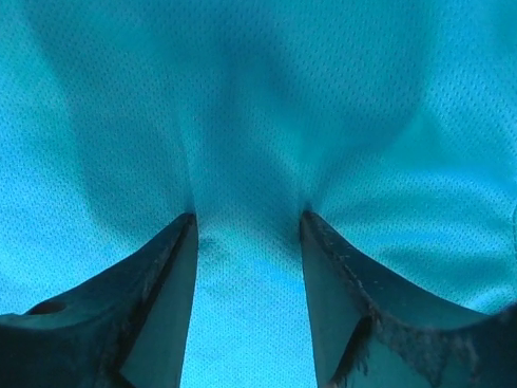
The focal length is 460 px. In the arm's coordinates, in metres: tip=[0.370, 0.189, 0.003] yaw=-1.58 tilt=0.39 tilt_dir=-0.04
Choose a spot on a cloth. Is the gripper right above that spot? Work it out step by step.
Cloth: pixel (85, 72)
Going straight down, the gripper lands at: (247, 224)
Offset right in the image ~ -0.041 m
Offset up in the image ~ 0.052 m
Image right, in the arm's axes = (cos(yaw), sin(yaw)) = (cos(-1.58), sin(-1.58)) = (-0.009, -1.000)
Image up, in the arm's axes = (-sin(yaw), cos(yaw)) = (1.000, -0.009)
Move = offset right * image right + offset up * image up = -0.041 * (-0.009, -1.000) + 0.052 * (1.000, -0.009) = (0.052, 0.041) m
Goal = tip + move = (0.370, 0.189) + (0.052, 0.041) = (0.422, 0.230) m
Distance to move = sqrt(0.052**2 + 0.041**2) = 0.066 m
Lined up (within 0.02 m)? 0.066 >= 0.02, so no
